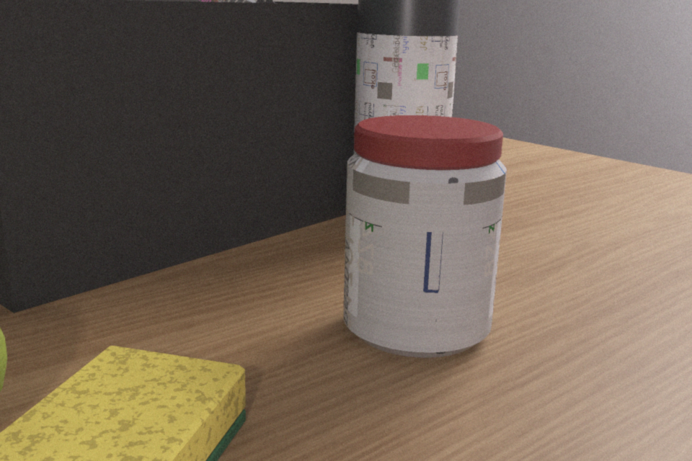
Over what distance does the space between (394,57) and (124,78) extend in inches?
7.59

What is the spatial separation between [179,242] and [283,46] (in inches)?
6.22

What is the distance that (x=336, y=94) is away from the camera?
56.6 cm

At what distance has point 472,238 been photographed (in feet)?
1.14

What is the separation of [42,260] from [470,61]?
4.71 meters

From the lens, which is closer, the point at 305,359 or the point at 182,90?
the point at 305,359

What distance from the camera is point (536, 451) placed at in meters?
0.29

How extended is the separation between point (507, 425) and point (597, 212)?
1.226ft

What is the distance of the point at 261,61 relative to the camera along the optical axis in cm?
50.1

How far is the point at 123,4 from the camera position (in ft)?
1.36

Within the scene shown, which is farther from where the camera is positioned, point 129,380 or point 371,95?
point 371,95

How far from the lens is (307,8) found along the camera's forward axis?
522mm

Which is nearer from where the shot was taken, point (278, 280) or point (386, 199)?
point (386, 199)

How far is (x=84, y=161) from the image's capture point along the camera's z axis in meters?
0.42

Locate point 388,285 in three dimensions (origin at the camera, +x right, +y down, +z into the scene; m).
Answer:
(0.021, 0.027, 0.354)

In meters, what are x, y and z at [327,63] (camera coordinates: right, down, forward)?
(-0.014, -0.128, 0.550)

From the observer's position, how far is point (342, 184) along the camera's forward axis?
59.6 cm

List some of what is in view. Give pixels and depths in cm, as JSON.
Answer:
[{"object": "jar", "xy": [422, 233], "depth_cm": 34.1}]
